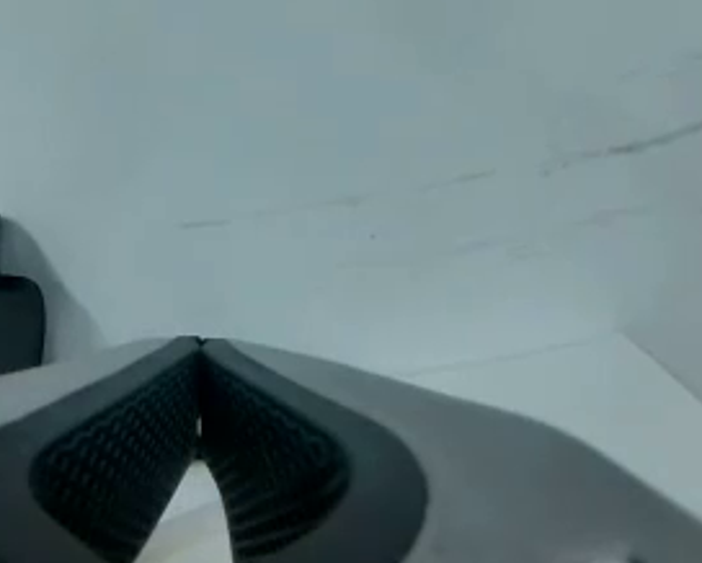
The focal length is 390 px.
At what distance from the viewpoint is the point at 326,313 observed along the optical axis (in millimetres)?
696

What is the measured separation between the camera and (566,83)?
572 millimetres

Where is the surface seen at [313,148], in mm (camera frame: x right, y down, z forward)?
(-53, -208, 604)

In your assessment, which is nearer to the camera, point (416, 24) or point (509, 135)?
point (416, 24)

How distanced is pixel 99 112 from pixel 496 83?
2.305ft

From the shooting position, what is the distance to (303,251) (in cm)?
66.0

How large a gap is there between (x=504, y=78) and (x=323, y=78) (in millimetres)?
285

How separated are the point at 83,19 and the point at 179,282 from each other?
0.56 meters

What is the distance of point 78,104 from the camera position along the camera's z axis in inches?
22.21

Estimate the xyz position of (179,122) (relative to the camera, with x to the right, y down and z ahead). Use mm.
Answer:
(-286, -265, 584)

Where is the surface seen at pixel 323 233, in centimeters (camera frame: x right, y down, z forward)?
(-4.2, -7.6, 65.0)

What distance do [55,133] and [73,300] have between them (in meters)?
0.37

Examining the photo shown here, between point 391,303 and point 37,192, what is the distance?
735 millimetres

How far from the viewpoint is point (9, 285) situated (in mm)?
622

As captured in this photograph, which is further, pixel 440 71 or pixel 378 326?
pixel 378 326

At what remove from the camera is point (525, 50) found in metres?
0.56

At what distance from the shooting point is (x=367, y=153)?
1.992ft

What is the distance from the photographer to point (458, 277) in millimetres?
673

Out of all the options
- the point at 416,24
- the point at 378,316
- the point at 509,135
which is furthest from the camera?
the point at 378,316

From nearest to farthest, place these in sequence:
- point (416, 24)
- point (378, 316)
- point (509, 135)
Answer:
point (416, 24), point (509, 135), point (378, 316)

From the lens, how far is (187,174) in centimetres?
61.6

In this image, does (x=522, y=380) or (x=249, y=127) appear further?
(x=522, y=380)

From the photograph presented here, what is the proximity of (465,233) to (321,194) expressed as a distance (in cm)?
23.7
